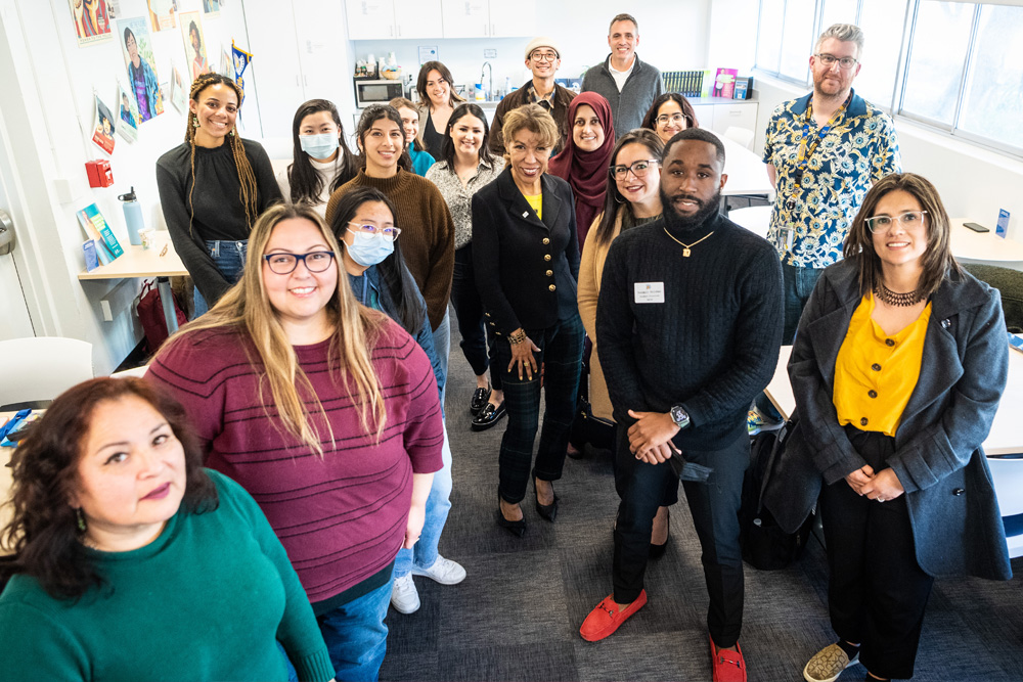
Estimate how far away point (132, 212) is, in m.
4.01
